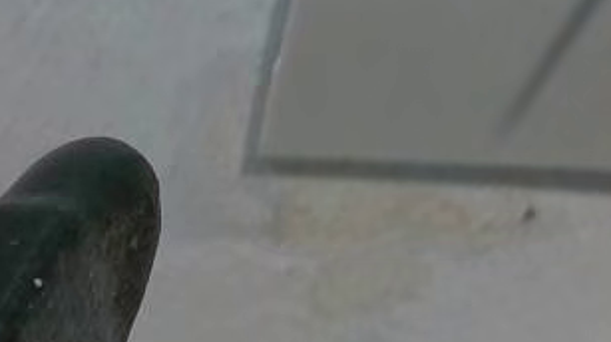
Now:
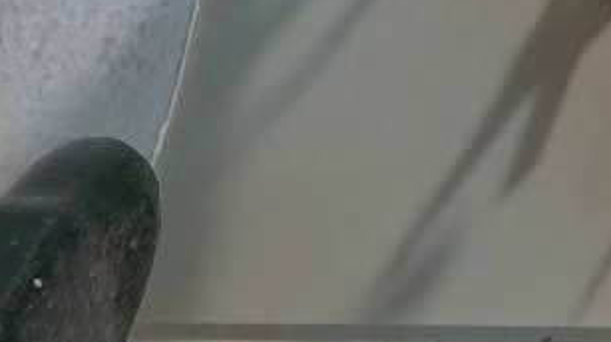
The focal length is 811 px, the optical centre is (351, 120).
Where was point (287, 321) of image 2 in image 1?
[421, 160]
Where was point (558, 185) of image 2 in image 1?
out of view
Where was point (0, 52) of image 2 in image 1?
out of view
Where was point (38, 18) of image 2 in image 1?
out of view
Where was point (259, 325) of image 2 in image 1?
[395, 164]
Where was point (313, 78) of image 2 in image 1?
out of view
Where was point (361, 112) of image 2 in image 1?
out of view
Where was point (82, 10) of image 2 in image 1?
out of view
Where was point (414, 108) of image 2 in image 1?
out of view
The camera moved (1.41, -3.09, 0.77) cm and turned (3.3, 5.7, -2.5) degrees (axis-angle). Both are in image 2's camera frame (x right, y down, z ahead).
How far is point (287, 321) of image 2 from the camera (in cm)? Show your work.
In image 1: (421, 160)
Lens distortion: small
With the camera's turn undone = (421, 160) rotated by (-3.3, -5.7, 2.5) degrees = (337, 208)
Shift in y = 208 − 321 = -113 px
Pixels from centre = 208 − 120 = 88 px
Depth = (focal length × move down − pixels from centre × move ahead) ÷ shift = (811 × (-3.09) − 88 × 0.77) ÷ (-113) = (-2505.99 − 67.76) ÷ (-113) = -2573.75 ÷ (-113) = 22.8 cm
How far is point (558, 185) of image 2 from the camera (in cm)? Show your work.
In image 1: out of view, so can't triangulate
Depth ≈ 24.1 cm
